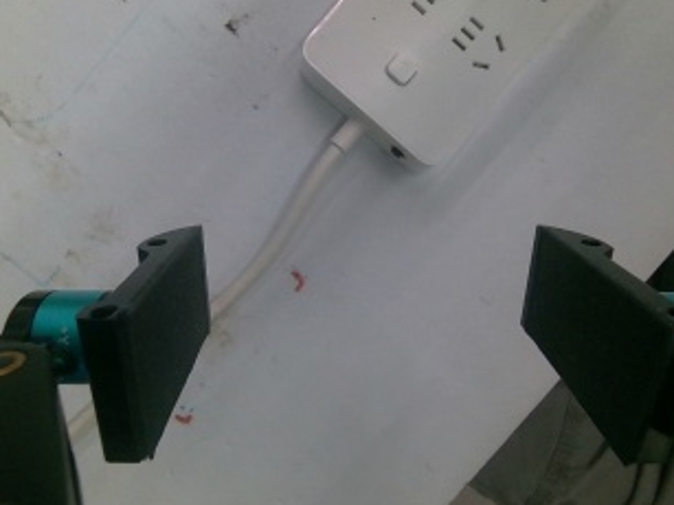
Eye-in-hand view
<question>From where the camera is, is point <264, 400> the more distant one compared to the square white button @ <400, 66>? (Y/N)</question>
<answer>Y</answer>
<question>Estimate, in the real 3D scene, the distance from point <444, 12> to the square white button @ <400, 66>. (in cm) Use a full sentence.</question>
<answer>A straight line from point <444, 12> to the square white button @ <400, 66> would be 3.4 cm long.</answer>
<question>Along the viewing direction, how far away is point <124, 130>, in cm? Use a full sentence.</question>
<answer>In this image, the depth of point <124, 130> is roughly 24.5 cm.</answer>
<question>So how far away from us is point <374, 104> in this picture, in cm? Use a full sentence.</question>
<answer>From the lens, point <374, 104> is about 22.3 cm away.</answer>
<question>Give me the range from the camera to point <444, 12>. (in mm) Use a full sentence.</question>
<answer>Looking through the camera, point <444, 12> is about 223 mm away.</answer>
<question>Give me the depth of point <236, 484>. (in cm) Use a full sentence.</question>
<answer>Point <236, 484> lies at roughly 25.6 cm from the camera.</answer>
